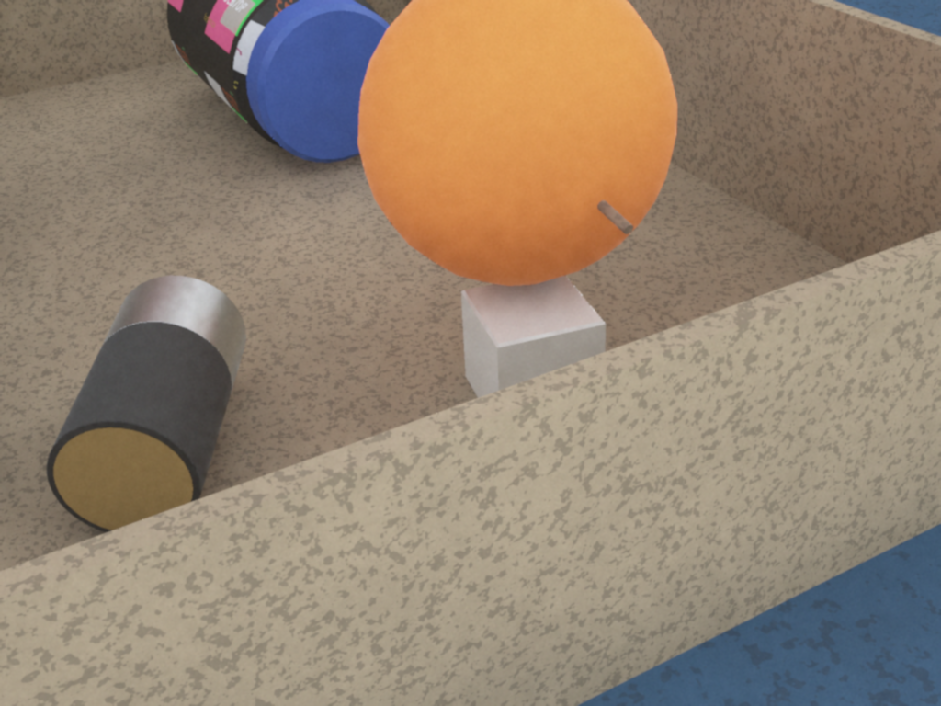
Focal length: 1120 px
Query: Is it the case that the point at [378, 127] is closer to the camera than the jar near [284, 65]? (Y/N)
Result: Y
Query: How far into the scene is the cube near [526, 332], counting from the camera? Answer in millimeters.
Result: 266 mm
Query: closer one? the point at [335, 161] / the battery near [150, 405]
Result: the battery near [150, 405]
Query: Of the point at [530, 603] and the point at [468, 286], is the latter farther from the camera? (Y/N)
Result: Y
Query: how far is it the jar near [284, 65] to the battery near [150, 405]
Answer in millimeters.
Result: 178 mm
